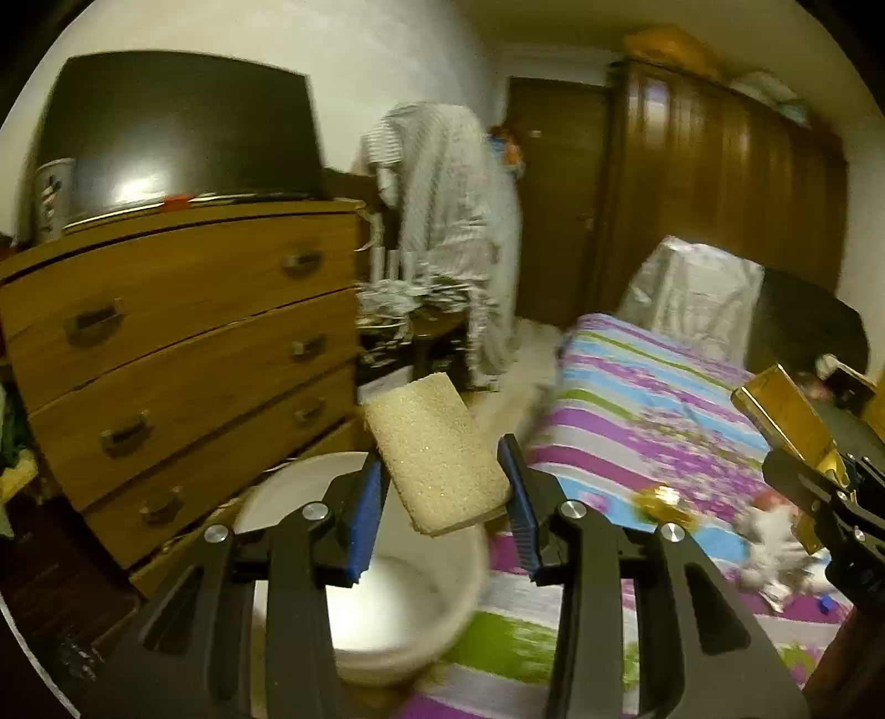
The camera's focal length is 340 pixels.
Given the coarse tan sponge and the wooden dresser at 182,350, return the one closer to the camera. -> The coarse tan sponge.
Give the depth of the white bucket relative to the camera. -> About 37 centimetres.
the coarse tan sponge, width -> About 3 centimetres.
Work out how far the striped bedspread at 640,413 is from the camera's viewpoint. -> About 62 centimetres.
